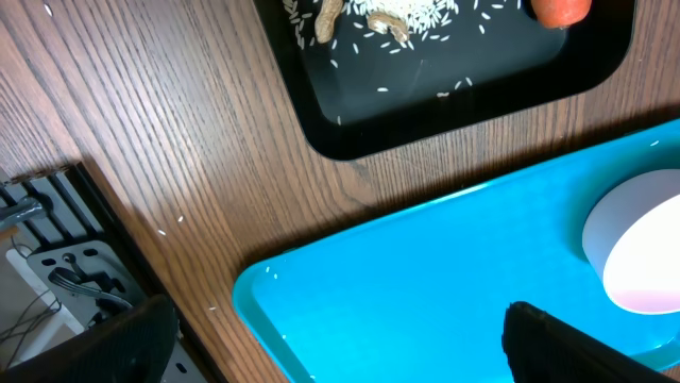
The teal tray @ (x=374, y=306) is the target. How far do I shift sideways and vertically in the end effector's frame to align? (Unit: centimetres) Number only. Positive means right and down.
[+3.2, +17.2]
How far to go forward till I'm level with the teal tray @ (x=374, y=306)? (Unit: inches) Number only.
7.0
